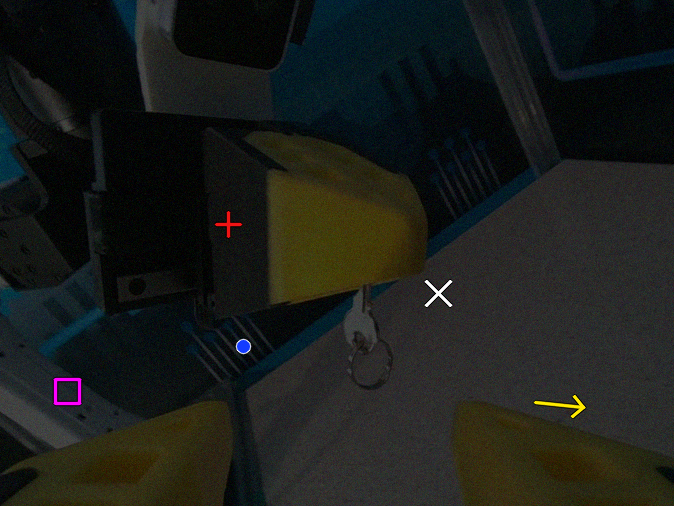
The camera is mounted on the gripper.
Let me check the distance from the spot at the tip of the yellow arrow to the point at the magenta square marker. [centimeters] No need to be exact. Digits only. 48
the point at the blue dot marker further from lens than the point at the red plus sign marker Yes
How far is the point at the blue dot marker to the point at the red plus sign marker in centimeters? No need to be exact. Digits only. 72
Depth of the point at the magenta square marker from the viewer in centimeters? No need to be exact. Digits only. 41
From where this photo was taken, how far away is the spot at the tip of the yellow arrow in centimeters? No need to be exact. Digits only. 39
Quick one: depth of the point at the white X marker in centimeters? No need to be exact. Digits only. 66
